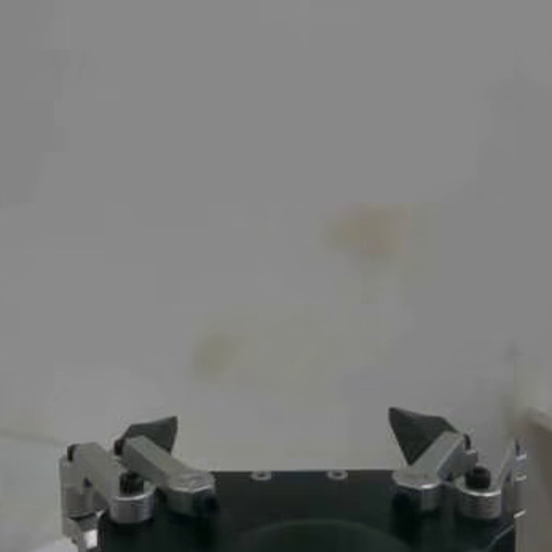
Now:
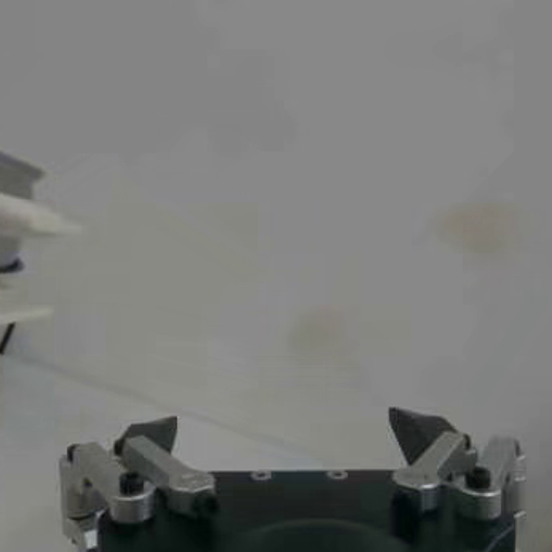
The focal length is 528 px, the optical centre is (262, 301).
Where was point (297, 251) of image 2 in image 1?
[187, 275]
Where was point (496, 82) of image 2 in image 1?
[364, 92]
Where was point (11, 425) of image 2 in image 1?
out of view
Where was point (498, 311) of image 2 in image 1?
[389, 314]
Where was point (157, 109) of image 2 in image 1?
[30, 146]
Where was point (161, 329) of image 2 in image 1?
[59, 367]
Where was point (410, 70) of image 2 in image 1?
[280, 88]
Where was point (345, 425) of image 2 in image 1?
[253, 441]
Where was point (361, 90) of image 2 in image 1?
[234, 110]
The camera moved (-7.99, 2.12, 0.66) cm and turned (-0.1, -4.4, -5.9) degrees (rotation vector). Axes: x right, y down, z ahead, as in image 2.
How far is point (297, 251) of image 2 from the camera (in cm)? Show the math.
Match in image 1: (187, 275)
Lens distortion: small
Without the rotation = (187, 275) rotated by (0.1, 4.4, 5.9) degrees = (231, 269)
Disparity in x = 231 − 297 = -66 px
Pixels from centre = 231 − 262 = -31 px
Depth = (focal length × move right − pixels from centre × move ahead) ÷ disparity = (528 × (-7.99) − (-31) × 0.66) ÷ (-66) = (-4218.72 − (-20.46)) ÷ (-66) = -4198.26 ÷ (-66) = 63.6 cm
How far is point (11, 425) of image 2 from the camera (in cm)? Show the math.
Match in image 1: out of view, so can't triangulate
Depth by eye ≈ 47.5 cm
